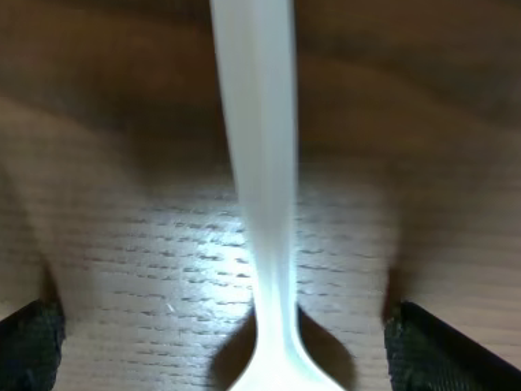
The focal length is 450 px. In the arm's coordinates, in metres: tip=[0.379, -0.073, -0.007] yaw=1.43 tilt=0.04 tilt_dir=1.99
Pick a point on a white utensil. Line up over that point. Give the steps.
White utensil: at (283, 386)
Spot straight below the gripper: (213, 313)
Error right in the picture ≈ 0.016 m
Error up in the picture ≈ -0.015 m
Picture right, in the arm's axes = (cos(yaw), sin(yaw)) = (cos(1.43), sin(1.43)) = (0.140, 0.990)
Picture up, in the arm's axes = (-sin(yaw), cos(yaw)) = (-0.990, 0.140)
Move = error right × picture right + error up × picture up = 0.016 × (0.140, 0.990) + (-0.015) × (-0.990, 0.140) = (0.017, 0.014) m
New position = tip + move = (0.379, -0.073) + (0.017, 0.014) = (0.396, -0.059) m
Distance to move = √(0.017² + 0.014²) = 0.022 m
Lined up to begin with (within 0.02 m)? 0.022 ≥ 0.02, so no
